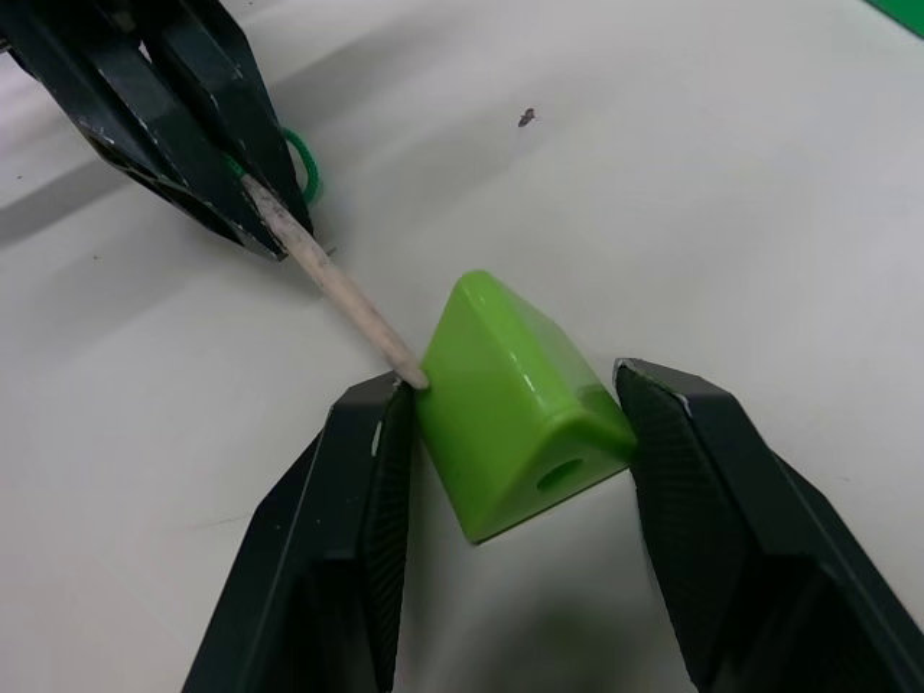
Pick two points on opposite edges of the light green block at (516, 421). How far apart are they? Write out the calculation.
True size ≈ 3.7 cm
Edges: (450, 296), (560, 503)
Apparent size = √((560 − 450)² + (503 − 296)²) = 234 px
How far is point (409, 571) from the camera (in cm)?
9.0
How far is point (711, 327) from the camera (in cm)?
10.6
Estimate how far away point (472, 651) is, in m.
0.083
